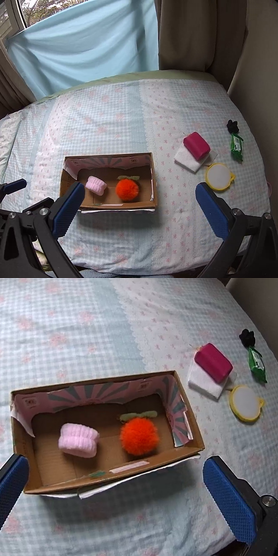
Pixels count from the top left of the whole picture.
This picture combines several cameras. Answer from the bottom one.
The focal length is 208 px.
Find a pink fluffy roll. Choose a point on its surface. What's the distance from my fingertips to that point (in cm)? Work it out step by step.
Where the fingertips would meet: pixel (116, 451), depth ~ 13.1 cm
Pink fluffy roll: pixel (79, 441), depth ~ 36.0 cm
Ahead = object depth - fingertip depth = 36.0 - 13.1 = 22.9 cm
Right of the fingertips ~ -6.7 cm
Down from the fingertips ~ 4.3 cm
Straight-line distance = sqrt(ahead**2 + right**2 + down**2) = sqrt(22.9**2 + (-6.7)**2 + 4.3**2) = 24.2 cm
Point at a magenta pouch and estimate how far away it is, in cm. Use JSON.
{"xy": [213, 362], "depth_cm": 50.3}
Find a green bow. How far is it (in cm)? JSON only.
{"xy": [148, 414], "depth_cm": 41.0}
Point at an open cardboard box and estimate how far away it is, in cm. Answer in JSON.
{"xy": [113, 481], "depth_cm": 30.8}
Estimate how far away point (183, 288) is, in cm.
66.4
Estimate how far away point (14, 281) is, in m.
0.548
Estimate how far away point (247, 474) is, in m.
0.435
